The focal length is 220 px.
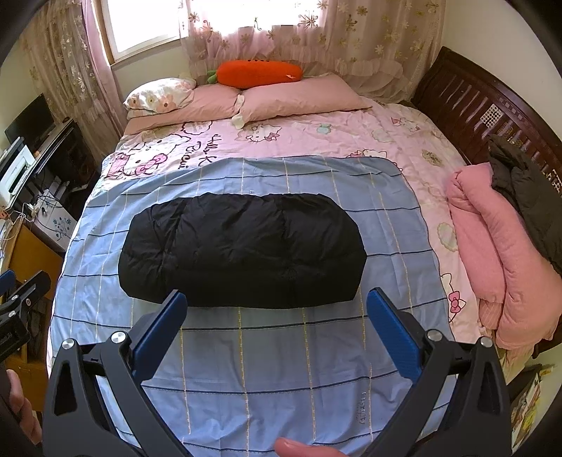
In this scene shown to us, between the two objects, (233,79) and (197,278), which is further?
(233,79)

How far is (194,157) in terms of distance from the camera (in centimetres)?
78.4

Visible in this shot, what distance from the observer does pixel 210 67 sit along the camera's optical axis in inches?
38.28

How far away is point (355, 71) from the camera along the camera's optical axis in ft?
3.37

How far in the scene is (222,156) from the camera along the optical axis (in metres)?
0.78

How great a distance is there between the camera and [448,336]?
413 mm

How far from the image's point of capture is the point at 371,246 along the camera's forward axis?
0.57 meters

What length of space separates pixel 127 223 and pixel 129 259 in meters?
0.26

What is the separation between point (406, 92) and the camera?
108.9 centimetres

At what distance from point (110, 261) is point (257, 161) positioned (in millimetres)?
624

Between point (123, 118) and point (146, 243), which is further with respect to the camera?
point (123, 118)

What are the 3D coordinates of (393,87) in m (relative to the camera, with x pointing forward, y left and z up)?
(1.060, -0.775, 0.952)

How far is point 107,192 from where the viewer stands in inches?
27.12

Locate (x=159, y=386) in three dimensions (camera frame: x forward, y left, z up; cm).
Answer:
(37.1, 29.4, -38.9)

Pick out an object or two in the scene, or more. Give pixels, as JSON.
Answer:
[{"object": "folded pink blanket", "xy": [491, 246]}, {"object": "dark garment", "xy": [519, 193]}]

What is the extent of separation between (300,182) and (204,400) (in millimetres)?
698

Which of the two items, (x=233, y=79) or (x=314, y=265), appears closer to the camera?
(x=314, y=265)

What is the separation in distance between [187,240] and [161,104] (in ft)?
2.84
